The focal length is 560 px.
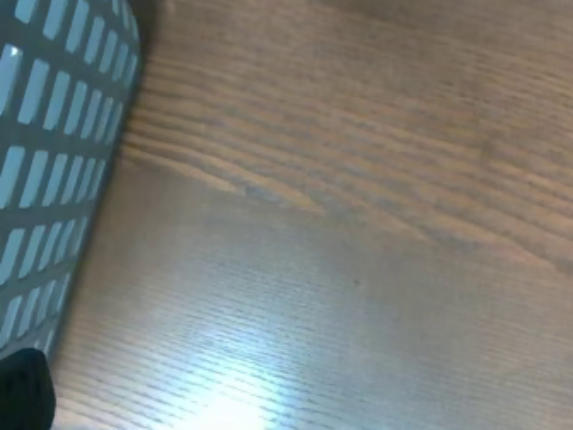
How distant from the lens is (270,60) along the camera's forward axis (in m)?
0.390

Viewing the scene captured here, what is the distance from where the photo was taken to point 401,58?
1.258ft

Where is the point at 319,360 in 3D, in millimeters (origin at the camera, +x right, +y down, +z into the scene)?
(24, 101, 390)

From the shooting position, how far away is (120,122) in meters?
0.383

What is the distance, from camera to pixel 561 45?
375 mm

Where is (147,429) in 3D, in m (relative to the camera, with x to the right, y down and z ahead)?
(-0.097, 0.150, 0.400)

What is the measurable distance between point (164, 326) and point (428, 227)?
0.198 meters

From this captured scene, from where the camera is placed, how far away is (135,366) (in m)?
0.400

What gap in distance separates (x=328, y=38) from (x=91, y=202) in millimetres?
197

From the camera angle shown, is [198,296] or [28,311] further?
[198,296]

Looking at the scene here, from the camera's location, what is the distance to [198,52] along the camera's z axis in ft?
1.292

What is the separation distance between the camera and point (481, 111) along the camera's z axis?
0.379m

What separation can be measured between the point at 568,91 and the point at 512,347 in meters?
0.183

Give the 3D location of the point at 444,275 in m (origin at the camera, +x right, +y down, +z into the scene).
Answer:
(0.110, 0.042, 0.383)

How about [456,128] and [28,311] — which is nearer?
[28,311]

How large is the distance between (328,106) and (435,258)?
130 mm

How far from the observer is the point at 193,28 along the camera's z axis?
0.394 metres

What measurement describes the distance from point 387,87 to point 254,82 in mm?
94

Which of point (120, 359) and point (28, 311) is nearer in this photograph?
point (28, 311)

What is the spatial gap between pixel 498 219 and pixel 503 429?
14.5 centimetres

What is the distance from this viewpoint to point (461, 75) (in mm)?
380
